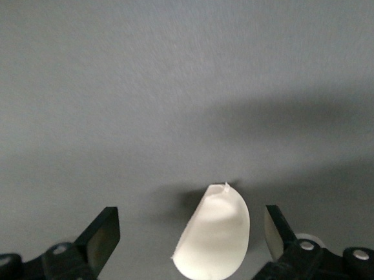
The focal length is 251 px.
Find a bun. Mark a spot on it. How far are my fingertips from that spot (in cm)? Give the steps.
Where the fingertips would meet: at (192, 222), depth ≈ 16.4 cm
Bun: at (214, 233), depth ≈ 16.7 cm
Ahead = object depth − fingertip depth = 16.7 − 16.4 = 0.3 cm
Right of the fingertips ≈ 1.4 cm
Down from the fingertips ≈ 0.9 cm
Distance = √(ahead² + right² + down²) = √(0.3² + 1.4² + 0.9²) = 1.7 cm
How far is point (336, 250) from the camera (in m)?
0.177
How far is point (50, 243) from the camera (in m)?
0.215
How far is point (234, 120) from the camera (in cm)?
17.3
